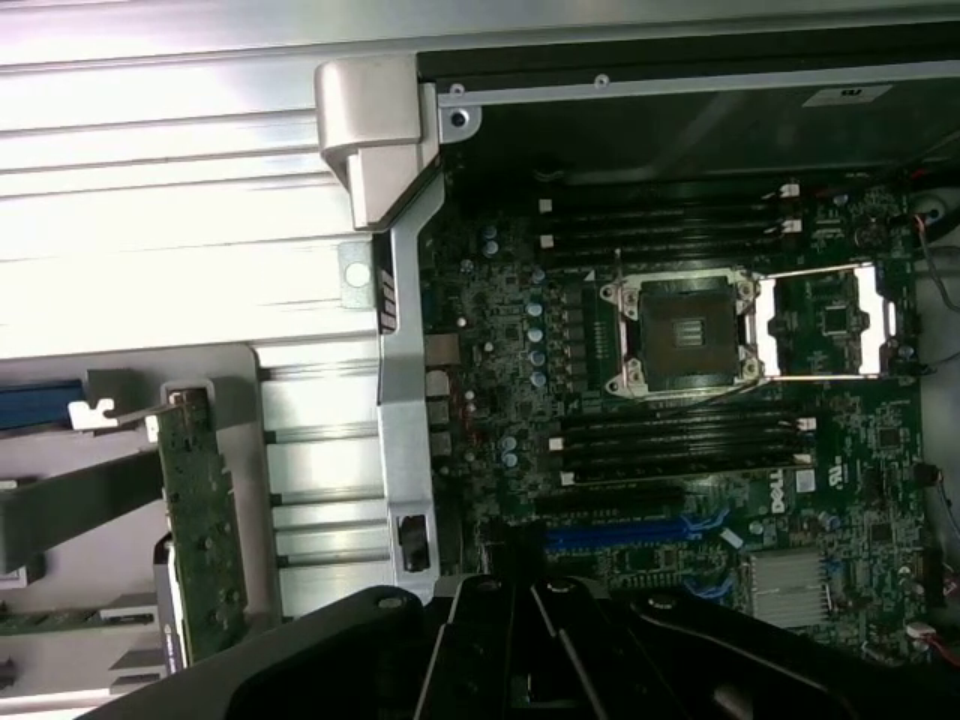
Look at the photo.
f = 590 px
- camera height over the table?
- roughly 36.6 cm
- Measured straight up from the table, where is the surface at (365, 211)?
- roughly 15.9 cm
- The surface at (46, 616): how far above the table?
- roughly 2.0 cm
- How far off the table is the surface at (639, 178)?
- roughly 1.8 cm
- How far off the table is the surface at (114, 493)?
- roughly 5.9 cm
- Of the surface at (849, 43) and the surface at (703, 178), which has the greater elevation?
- the surface at (849, 43)
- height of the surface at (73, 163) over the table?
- roughly 0.0 cm
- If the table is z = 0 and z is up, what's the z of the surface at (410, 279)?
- roughly 14.7 cm
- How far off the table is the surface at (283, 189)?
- roughly 0.0 cm
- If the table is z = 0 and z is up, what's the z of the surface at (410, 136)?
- roughly 16.2 cm
